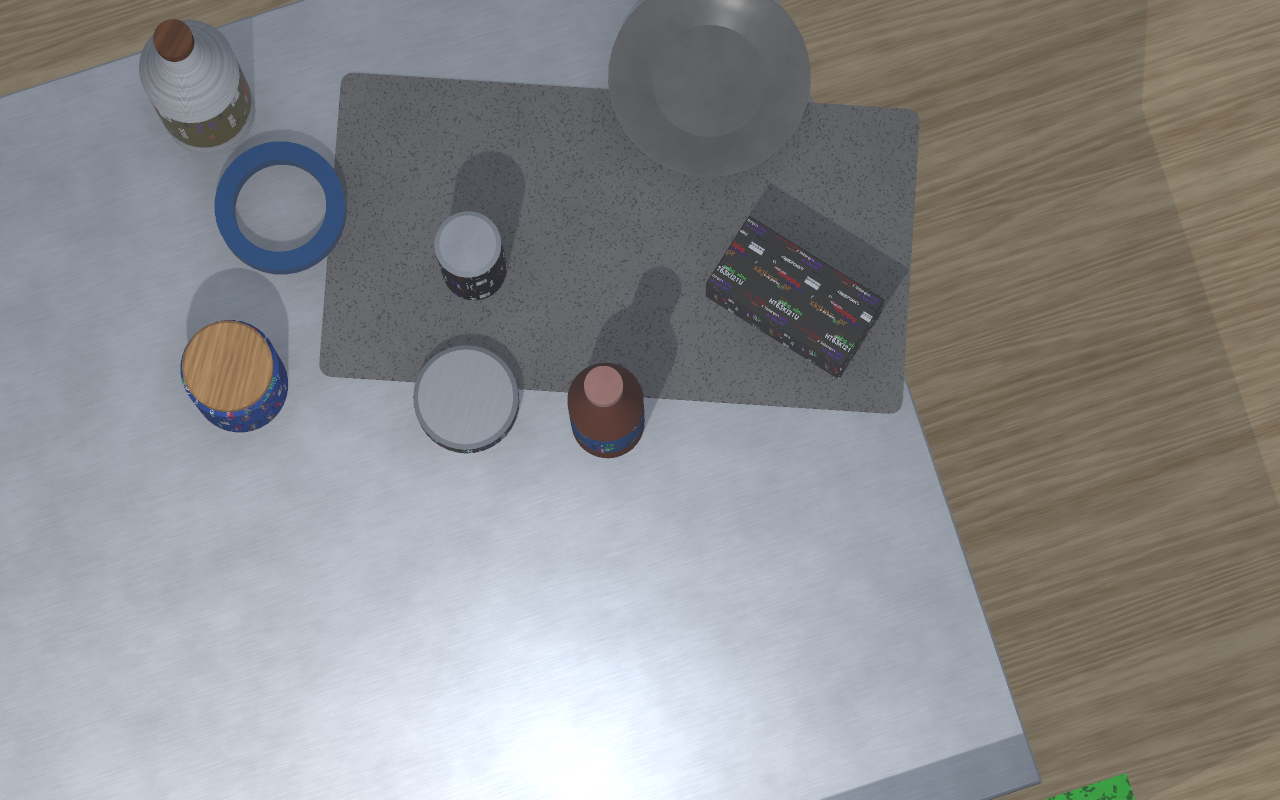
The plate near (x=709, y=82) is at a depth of 418 cm.
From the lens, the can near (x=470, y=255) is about 403 cm away.
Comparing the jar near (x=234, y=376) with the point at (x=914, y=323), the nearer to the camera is the jar near (x=234, y=376).
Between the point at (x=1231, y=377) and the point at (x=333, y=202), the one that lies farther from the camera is the point at (x=1231, y=377).
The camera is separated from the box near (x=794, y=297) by 409 cm.
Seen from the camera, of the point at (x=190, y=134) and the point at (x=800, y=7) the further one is the point at (x=800, y=7).
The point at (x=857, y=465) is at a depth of 415 cm.
